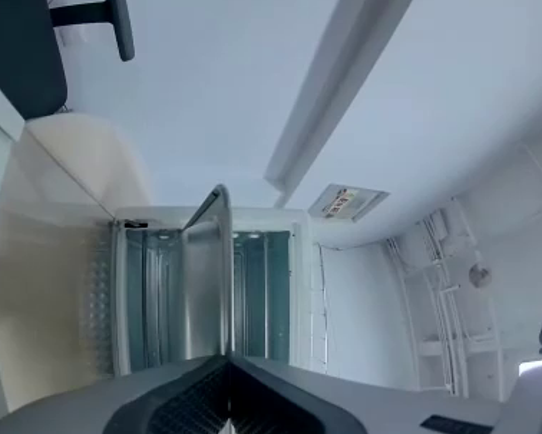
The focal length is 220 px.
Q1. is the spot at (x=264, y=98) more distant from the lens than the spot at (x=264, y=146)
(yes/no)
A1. No

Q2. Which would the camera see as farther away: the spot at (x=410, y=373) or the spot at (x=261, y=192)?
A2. That's the spot at (x=410, y=373).

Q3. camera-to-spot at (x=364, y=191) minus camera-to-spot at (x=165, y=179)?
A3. By about 27cm.

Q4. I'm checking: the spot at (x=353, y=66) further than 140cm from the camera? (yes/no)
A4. No

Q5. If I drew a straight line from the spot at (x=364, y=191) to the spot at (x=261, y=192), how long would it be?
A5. 77cm

